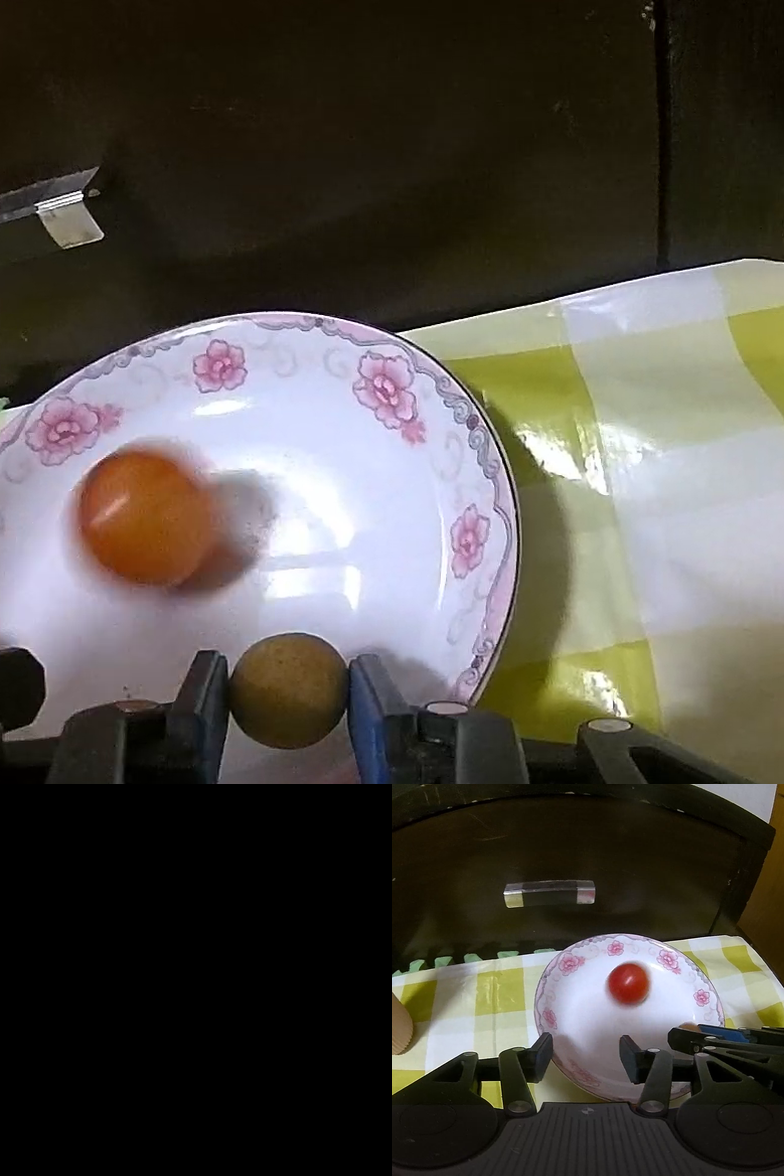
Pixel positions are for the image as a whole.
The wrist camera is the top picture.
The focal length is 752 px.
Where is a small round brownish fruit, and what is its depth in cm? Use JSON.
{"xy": [289, 690], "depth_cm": 13.9}
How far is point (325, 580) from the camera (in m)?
0.213
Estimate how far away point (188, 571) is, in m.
0.213
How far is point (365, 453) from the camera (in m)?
0.227
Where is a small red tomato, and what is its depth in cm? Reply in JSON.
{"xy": [147, 516], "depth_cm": 19.9}
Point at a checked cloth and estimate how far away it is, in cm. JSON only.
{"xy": [779, 503], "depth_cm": 17.8}
